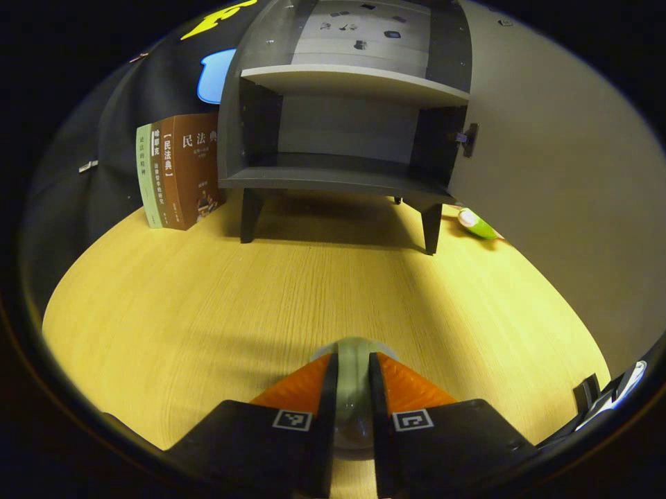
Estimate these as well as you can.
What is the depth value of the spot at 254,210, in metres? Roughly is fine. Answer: About 0.35 metres.
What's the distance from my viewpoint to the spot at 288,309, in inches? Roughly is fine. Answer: Approximately 10 inches.
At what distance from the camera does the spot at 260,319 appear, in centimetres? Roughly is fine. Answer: Looks like 23 centimetres.
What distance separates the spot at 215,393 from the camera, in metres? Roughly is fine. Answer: Roughly 0.14 metres.
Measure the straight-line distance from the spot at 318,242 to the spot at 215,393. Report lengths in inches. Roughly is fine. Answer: Looks like 12 inches.
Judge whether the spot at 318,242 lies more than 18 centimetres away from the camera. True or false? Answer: True
